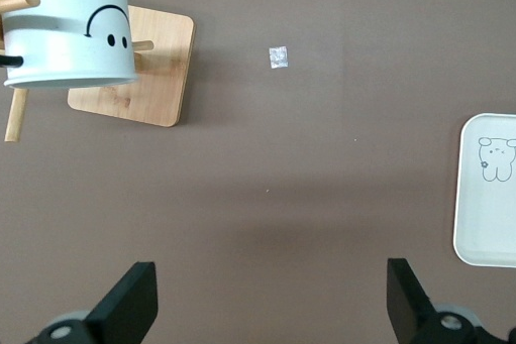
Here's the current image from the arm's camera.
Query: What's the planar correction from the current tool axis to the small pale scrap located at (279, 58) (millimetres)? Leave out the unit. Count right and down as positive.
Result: -19, -118
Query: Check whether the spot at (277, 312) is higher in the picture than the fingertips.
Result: no
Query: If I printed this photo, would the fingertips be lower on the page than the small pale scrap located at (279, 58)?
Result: yes
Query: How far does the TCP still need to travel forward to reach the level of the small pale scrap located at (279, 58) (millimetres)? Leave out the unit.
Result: 406
